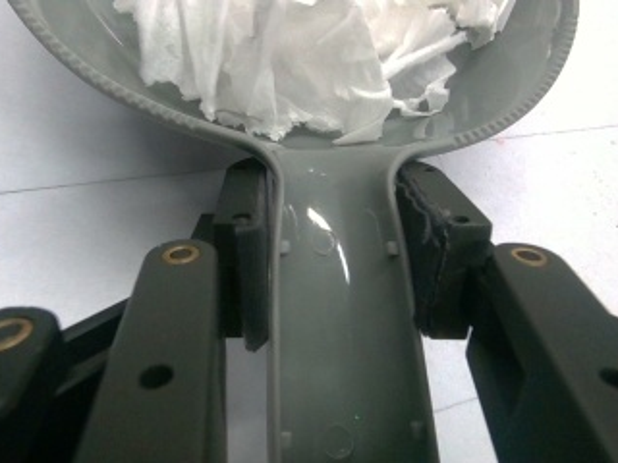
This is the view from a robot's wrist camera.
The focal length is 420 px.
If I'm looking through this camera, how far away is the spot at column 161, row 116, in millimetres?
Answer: Approx. 91 mm
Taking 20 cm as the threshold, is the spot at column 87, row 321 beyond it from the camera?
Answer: No
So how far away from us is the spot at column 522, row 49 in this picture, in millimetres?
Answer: Approx. 125 mm
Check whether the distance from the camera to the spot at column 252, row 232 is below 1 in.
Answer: No
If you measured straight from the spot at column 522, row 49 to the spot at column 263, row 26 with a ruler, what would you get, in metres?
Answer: Approx. 0.077 m
